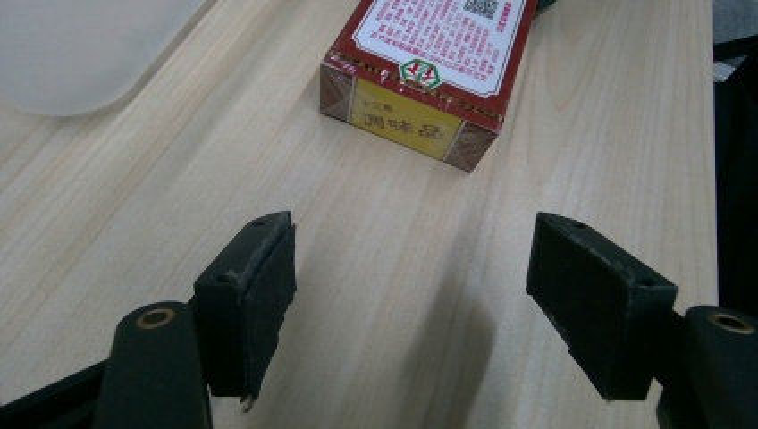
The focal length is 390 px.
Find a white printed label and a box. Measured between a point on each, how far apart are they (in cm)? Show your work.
White printed label: pixel (453, 33), depth ≈ 13.3 cm
Box: pixel (419, 65), depth ≈ 12.6 cm
Offset across the image ≈ 1.9 cm
Depth offset = 13.3 - 12.6 = 0.7 cm
Distance = √(offset across the image² + depth offset²) = √(1.9² + 0.7²) = 2.0 cm
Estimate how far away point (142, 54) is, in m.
0.14
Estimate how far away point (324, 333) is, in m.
0.11
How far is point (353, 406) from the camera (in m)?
0.10
